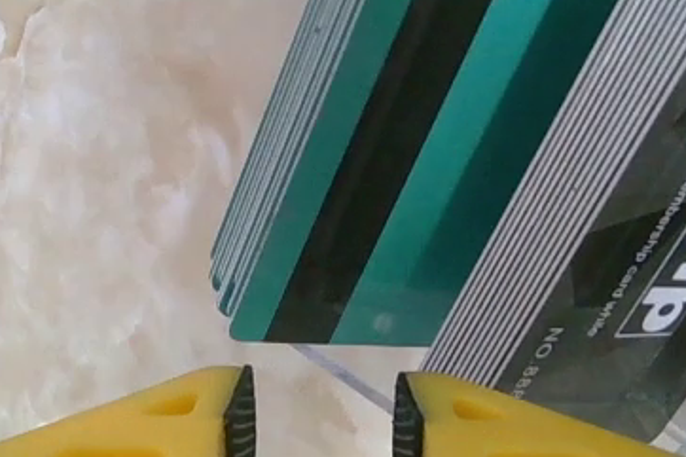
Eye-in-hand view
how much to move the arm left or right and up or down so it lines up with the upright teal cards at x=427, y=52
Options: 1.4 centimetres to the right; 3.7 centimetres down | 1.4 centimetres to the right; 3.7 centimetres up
1.4 centimetres to the right; 3.7 centimetres up
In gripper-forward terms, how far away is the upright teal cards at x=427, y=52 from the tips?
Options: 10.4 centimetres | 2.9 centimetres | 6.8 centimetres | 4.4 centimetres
2.9 centimetres
